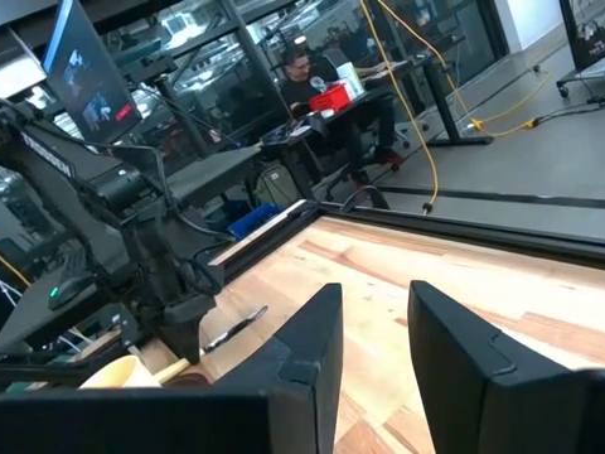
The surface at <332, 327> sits seventy-eight millimetres from the camera.
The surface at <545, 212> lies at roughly two thousand seventy-two millimetres from the camera.
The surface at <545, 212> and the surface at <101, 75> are two thousand eighty-three millimetres apart.
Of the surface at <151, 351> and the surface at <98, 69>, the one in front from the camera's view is the surface at <151, 351>.
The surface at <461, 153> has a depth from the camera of three thousand three hundred seventy-four millimetres.
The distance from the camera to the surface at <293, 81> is three thousand four hundred fifty-five millimetres.
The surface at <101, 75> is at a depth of one thousand one hundred three millimetres.
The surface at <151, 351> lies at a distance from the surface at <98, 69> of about seven hundred eighty-nine millimetres.
